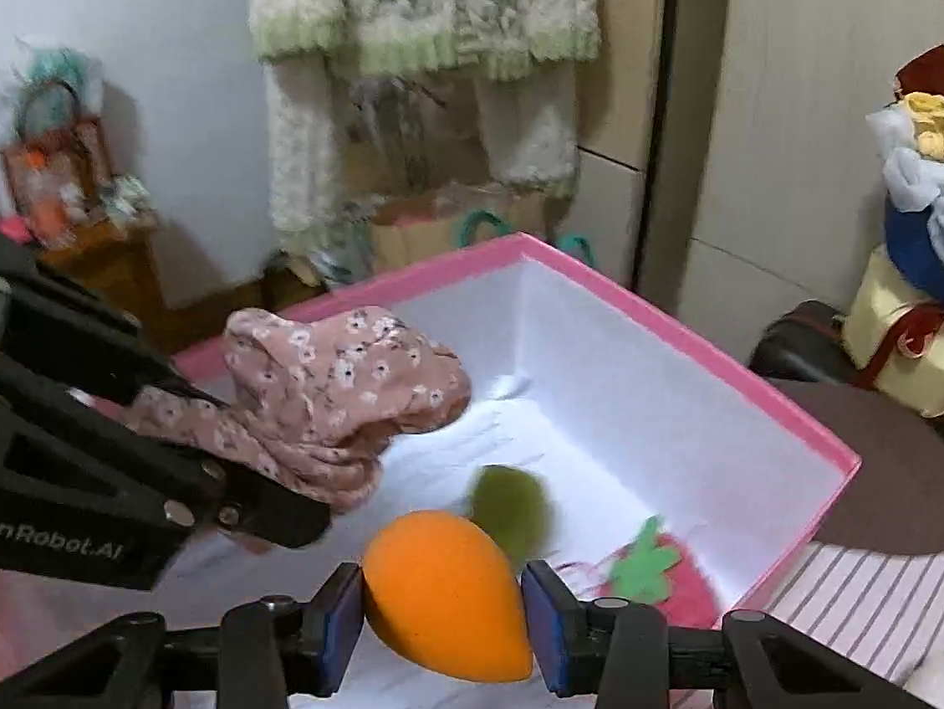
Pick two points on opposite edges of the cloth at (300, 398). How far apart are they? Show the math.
Actual span ≈ 4.8 cm
Opposite edges: (270, 477), (331, 318)
Span in the image = √((331 − 270)² + (477 − 318)²) = 170 px
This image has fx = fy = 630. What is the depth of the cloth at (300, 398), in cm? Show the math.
Depth = focal length × actual span ÷ span in the image = 630 × 4.8 ÷ 170 = 17.8 cm
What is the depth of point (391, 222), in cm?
113.4
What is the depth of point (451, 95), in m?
1.18
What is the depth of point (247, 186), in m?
1.42
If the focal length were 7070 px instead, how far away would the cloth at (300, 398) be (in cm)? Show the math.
Depth = focal length × actual span ÷ span in the image = 7070 × 4.8 ÷ 170 = 199.6 cm
